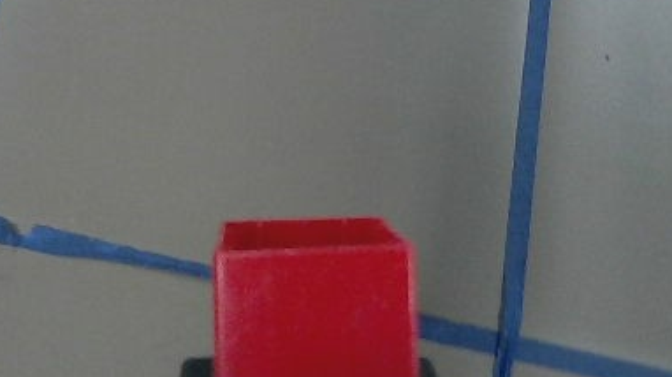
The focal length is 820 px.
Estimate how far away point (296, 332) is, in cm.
12.8
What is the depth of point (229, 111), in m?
0.34
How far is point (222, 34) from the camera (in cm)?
34.7
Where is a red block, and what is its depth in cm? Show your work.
Location: (315, 295)
Edge pixels: (215, 356), (416, 356)
Size in the image = 416 − 215 = 201 px
Physical size ≈ 3.1 cm
Distance = focal length × physical size ÷ size in the image = 820 × 3.1 ÷ 201 = 12.6 cm
